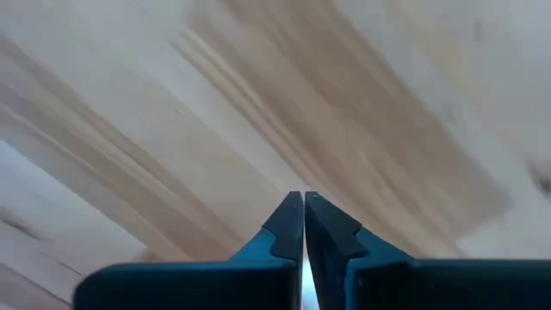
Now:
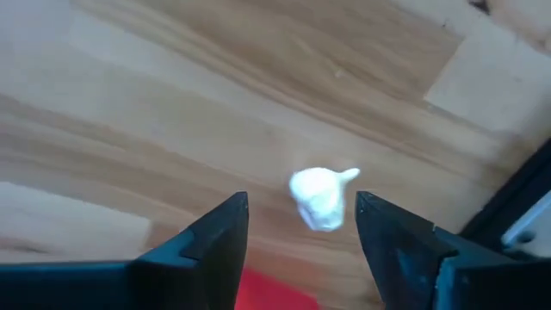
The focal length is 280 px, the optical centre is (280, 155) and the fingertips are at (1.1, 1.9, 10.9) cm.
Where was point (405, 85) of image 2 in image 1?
[442, 223]
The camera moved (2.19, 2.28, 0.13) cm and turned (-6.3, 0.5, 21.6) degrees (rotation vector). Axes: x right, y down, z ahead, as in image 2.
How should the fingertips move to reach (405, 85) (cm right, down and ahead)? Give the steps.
Match in image 1: (442, 223)
Lens distortion: small
Without the rotation = (442, 223) rotated by (6.3, -0.5, -21.6) degrees = (445, 129)
Shift in y = 129 - 85 = 44 px
Pixels from centre = 129 - 155 = -26 px
Depth = (focal length × move down - pixels from centre × move ahead) / shift = (280 × 2.28 - (-26) × 0.13) / 44 = (638.4 - (-3.38)) / 44 = 641.78 / 44 = 14.6 cm
Right of the camera = (x - centre x) × depth / focal length = (405 - 280) × 14.6 / 280 = 6.5 cm
Down from the camera = (y - centre y) × depth / focal length = (85 - 155) × 14.6 / 280 = -3.6 cm
Offset = (right, down, depth) - fingertips = (6.5, -3.6, 14.6) - (1.1, 1.9, 10.9) = (5.4, -5.5, 3.7) cm
Between the fingers? no
